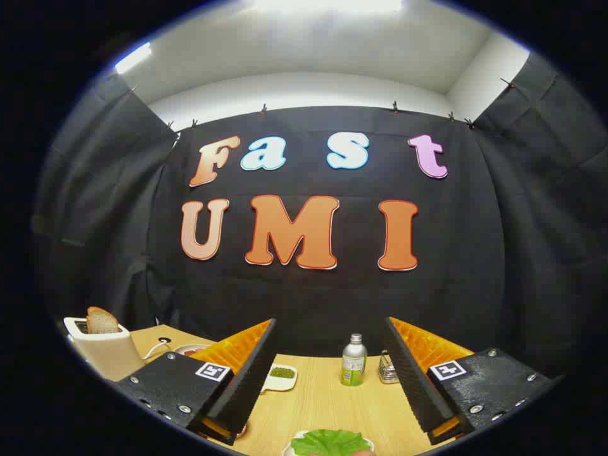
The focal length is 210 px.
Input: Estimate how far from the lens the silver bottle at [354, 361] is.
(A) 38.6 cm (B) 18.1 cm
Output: A
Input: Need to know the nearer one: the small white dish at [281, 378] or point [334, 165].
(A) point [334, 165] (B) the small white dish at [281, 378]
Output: B
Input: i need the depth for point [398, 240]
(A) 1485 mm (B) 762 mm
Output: B
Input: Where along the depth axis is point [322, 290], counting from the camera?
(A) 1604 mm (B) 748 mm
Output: B
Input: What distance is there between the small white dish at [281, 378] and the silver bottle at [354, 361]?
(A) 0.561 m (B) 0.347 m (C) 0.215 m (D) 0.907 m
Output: C
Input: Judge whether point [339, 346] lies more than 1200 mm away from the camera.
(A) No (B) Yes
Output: A
